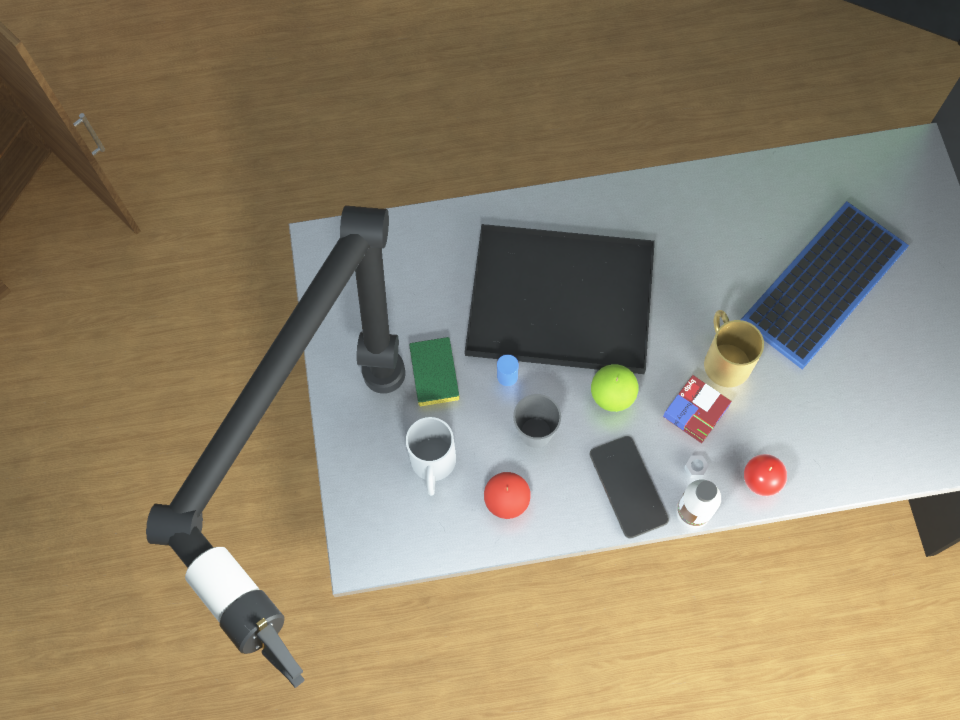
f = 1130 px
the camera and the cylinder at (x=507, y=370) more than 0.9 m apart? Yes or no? Yes
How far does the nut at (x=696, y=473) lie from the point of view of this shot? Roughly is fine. ~1.8 m
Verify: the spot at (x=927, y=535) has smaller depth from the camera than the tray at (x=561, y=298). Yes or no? No
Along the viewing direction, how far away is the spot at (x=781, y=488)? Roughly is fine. ~1.8 m
